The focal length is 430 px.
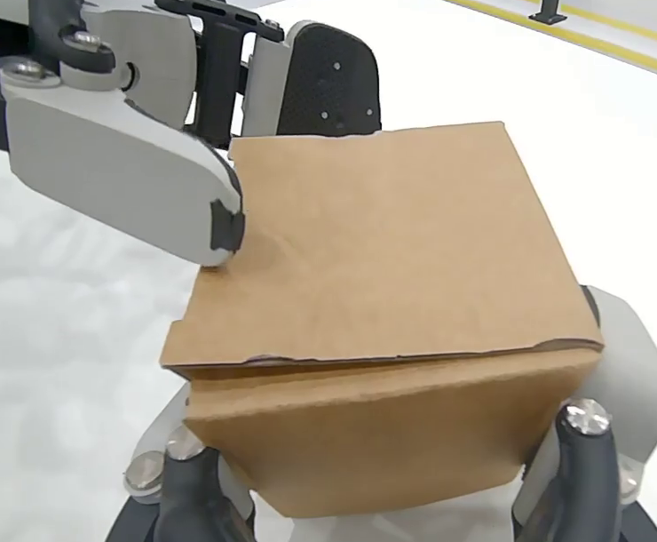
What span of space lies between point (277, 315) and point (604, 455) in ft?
0.227

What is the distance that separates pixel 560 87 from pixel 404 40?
15.5 cm

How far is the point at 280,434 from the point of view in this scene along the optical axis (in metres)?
0.088

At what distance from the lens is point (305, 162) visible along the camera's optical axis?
12.4 centimetres

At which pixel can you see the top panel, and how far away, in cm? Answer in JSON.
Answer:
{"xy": [380, 240], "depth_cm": 10.1}

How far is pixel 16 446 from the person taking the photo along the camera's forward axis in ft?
0.599

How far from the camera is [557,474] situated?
75 mm

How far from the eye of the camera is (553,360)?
0.075m

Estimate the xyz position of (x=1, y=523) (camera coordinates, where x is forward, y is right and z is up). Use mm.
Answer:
(162, -116, -90)

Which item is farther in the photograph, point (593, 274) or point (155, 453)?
point (593, 274)

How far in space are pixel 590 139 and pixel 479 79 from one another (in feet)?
0.352

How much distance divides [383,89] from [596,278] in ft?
0.726

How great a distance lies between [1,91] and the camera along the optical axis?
0.301 feet

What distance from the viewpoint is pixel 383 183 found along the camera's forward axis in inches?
4.52

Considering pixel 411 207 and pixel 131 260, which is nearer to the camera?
pixel 411 207

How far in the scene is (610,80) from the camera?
300 millimetres

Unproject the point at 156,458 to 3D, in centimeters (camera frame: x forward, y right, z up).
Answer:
(9.3, -3.6, -4.0)

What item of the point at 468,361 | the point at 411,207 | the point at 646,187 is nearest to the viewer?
the point at 468,361
